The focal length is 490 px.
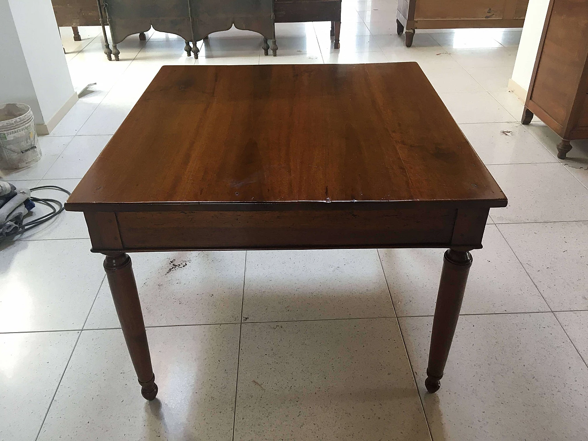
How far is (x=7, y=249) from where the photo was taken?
1935 millimetres

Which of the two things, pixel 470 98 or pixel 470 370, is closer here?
pixel 470 370

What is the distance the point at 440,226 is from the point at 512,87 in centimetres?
262

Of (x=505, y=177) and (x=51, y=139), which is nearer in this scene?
(x=505, y=177)

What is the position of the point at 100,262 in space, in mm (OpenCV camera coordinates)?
(-728, 156, 1858)

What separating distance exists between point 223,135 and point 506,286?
1.12 m

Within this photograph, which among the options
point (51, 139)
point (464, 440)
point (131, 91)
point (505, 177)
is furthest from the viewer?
point (131, 91)

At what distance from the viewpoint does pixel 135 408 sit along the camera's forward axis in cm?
133

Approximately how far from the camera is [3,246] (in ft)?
6.40

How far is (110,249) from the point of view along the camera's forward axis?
1.06 metres

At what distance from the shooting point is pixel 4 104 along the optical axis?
257cm

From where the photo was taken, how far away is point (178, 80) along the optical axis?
1.59 metres

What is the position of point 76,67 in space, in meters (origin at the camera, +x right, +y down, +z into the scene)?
(-1.72, -1.21, 3.91)

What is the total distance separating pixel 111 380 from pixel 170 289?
0.39 m

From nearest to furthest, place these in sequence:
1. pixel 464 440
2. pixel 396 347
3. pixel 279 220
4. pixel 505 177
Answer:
1. pixel 279 220
2. pixel 464 440
3. pixel 396 347
4. pixel 505 177

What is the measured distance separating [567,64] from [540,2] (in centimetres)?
69

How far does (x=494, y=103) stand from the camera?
3102mm

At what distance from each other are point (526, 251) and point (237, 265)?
1094 mm

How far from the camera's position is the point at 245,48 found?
14.1 ft

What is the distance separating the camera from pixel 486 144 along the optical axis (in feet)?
8.65

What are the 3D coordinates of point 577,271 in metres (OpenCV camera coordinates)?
(1.01, 0.18, 1.76)

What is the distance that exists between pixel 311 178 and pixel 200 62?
10.9 ft

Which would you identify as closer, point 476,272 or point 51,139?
point 476,272
